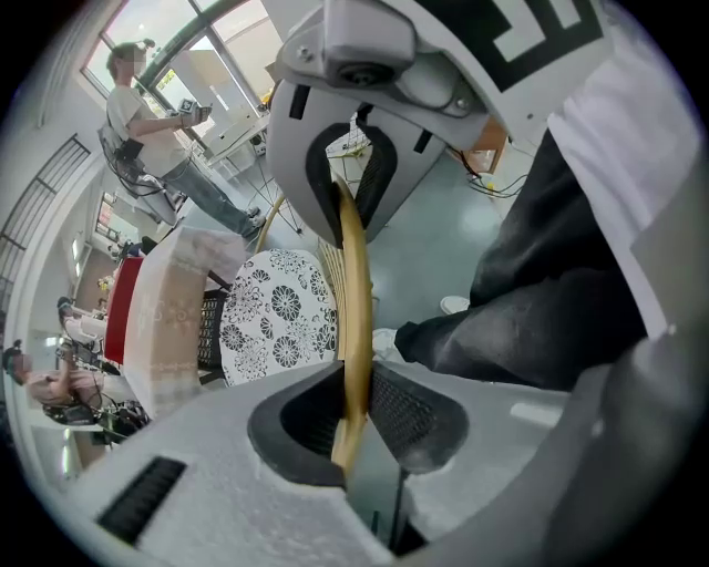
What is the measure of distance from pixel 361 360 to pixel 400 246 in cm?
88.3

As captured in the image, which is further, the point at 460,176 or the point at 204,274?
the point at 460,176

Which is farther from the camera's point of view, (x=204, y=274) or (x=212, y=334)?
(x=212, y=334)

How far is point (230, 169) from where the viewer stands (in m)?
1.929

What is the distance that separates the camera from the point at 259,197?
149.4 cm

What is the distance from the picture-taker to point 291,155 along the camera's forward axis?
0.074m

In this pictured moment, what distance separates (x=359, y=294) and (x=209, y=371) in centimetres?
84.4

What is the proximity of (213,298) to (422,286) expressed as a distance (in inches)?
41.36

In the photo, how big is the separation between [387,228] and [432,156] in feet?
3.029

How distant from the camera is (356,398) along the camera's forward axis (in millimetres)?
91

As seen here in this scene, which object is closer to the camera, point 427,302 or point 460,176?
point 427,302

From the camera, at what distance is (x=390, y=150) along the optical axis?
8.0cm

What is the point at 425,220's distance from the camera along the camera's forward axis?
3.041 ft

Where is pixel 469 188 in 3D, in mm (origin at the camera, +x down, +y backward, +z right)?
(-645, -951, 798)

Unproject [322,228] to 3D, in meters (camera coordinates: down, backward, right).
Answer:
(-0.039, -0.120, -0.024)

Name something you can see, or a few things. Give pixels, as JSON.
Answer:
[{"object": "cushion", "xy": [277, 316]}, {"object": "table", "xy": [167, 316]}]

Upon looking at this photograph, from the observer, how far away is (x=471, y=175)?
986 millimetres

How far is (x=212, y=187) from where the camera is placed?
2.866 feet
